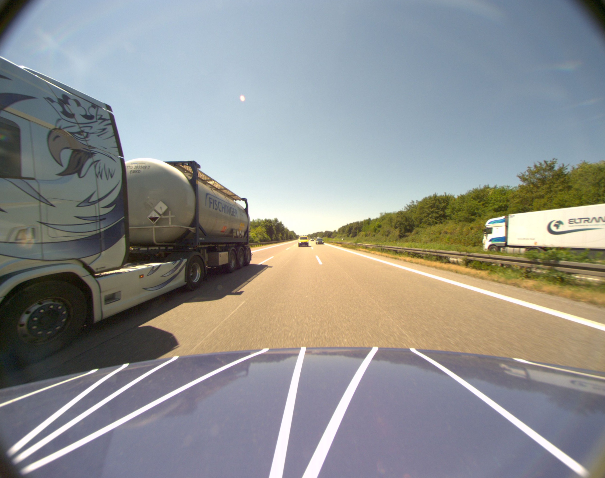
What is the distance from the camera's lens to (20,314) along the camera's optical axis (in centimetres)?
254

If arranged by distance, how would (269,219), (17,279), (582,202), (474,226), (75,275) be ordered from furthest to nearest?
(269,219) > (474,226) > (582,202) > (75,275) > (17,279)

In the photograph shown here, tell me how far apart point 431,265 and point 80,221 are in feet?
43.1

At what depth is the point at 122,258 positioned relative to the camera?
3.97 metres

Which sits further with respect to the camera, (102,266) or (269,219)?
(269,219)

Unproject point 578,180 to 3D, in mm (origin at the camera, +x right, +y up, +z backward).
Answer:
(34966, 7703, -27059)

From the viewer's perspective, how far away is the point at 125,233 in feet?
13.3

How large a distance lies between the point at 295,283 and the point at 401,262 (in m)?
8.96

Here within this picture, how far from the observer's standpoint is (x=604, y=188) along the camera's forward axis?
23595mm

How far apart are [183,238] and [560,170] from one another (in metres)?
49.7

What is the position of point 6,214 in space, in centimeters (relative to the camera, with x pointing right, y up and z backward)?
(-347, 32, -249)

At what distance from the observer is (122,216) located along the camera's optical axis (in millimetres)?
4002

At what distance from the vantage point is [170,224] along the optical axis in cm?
587

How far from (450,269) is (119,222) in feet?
39.6

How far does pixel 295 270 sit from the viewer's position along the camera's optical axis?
11.1 metres

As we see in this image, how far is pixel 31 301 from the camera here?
2682 millimetres

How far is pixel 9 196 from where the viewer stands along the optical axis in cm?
252

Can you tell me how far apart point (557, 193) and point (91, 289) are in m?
45.1

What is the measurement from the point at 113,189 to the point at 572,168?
199 ft

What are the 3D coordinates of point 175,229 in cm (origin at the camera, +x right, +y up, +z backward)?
(-369, 34, -609)

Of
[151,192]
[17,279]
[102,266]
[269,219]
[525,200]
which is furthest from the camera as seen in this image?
[269,219]

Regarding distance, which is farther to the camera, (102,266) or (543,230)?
(543,230)
